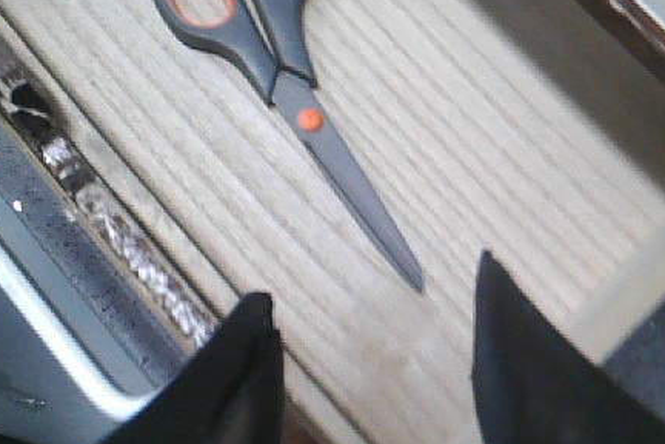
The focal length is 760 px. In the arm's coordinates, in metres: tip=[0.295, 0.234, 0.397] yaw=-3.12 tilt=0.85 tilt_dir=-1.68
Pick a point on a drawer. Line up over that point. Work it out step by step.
Drawer: at (511, 133)
Where the gripper would land: (333, 429)
Offset right in the image ≈ 0.075 m
Offset up in the image ≈ 0.116 m
Image right, in the arm's axes = (cos(yaw), sin(yaw)) = (cos(-3.12), sin(-3.12)) = (-1.000, -0.022)
Image up, in the arm's axes = (-sin(yaw), cos(yaw)) = (0.022, -1.000)
Move = offset right × image right + offset up × image up = 0.075 × (-1.000, -0.022) + 0.116 × (0.022, -1.000) = (-0.072, -0.118) m
Target = tip + move = (0.295, 0.234) + (-0.072, -0.118) = (0.223, 0.116) m
Length of the move = √((-0.072)² + (-0.118)²) = 0.138 m
Lined up already (within 0.02 m)? 0.138 ≥ 0.02, so no
